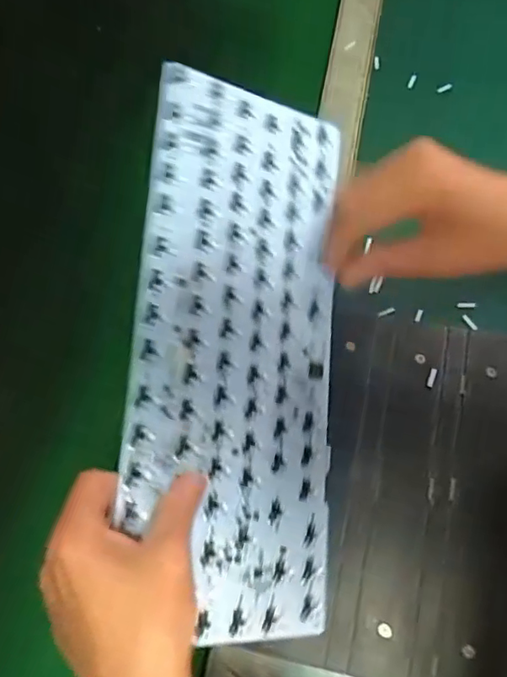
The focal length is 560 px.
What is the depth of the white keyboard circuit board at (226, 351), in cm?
31.5
